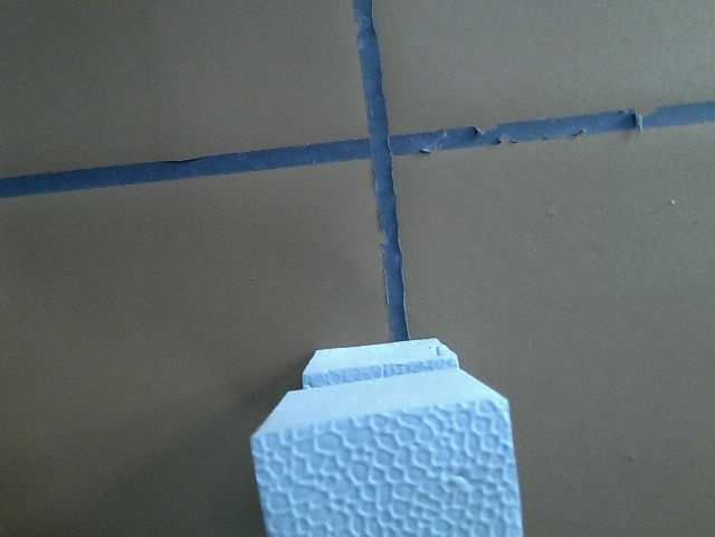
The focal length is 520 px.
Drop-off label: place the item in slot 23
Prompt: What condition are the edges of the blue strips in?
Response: Ragged and torn in places

Prompt: How much distance separates the camera from the point @ 390,459? Roughly is fine.
Response: 14 cm

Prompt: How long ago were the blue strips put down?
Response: Can't tell from the photo

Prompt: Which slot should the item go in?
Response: Slot 23

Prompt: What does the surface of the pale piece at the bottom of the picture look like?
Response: It has a bumpy, pebbled pattern of irregular rounded cells.

